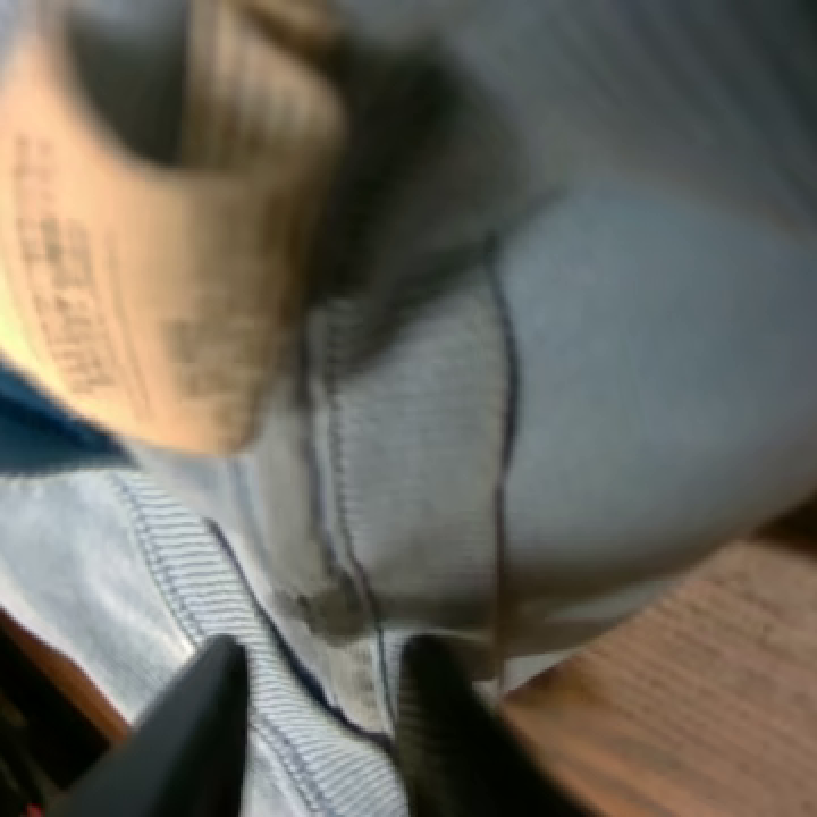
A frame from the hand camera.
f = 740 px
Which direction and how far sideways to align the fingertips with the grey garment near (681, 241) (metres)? 0.033 m right
